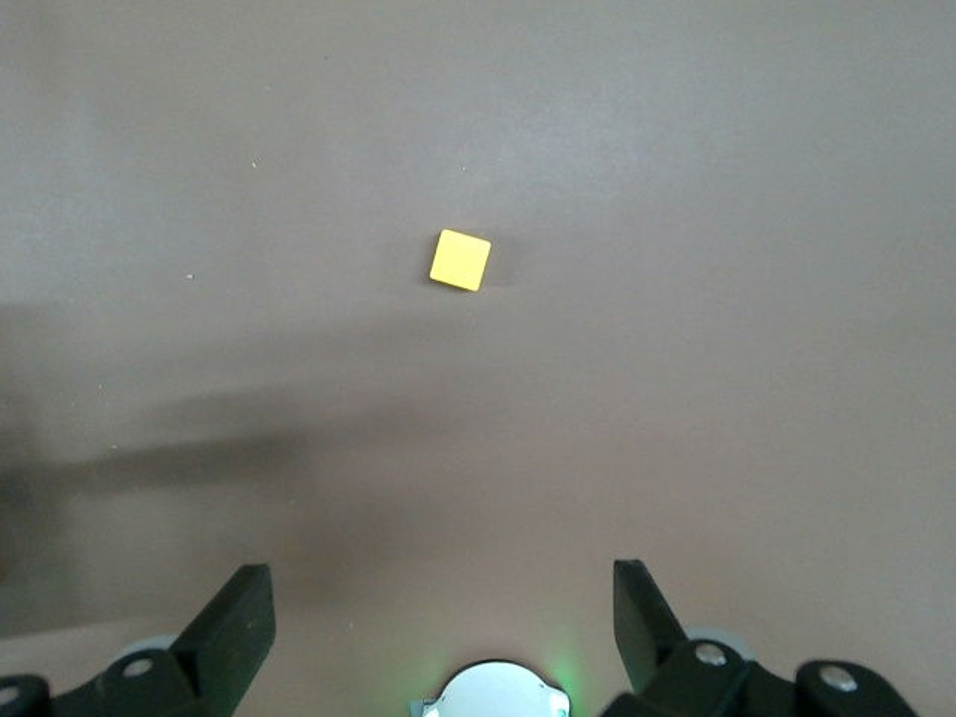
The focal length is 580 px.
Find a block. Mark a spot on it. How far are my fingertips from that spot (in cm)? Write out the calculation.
Where the fingertips would meet: pixel (443, 571), depth: about 16.4 cm
Block: pixel (459, 260), depth: about 58.7 cm
Ahead = object depth - fingertip depth = 58.7 - 16.4 = 42.3 cm
Right of the fingertips: about -1.2 cm
Down from the fingertips: about -16.1 cm
Straight-line distance = sqrt(ahead^2 + right^2 + down^2) = sqrt(42.3^2 + (-1.2)^2 + (-16.1)^2) = 45.3 cm
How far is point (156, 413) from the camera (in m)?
0.651
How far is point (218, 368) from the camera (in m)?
0.641
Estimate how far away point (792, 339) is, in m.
0.648
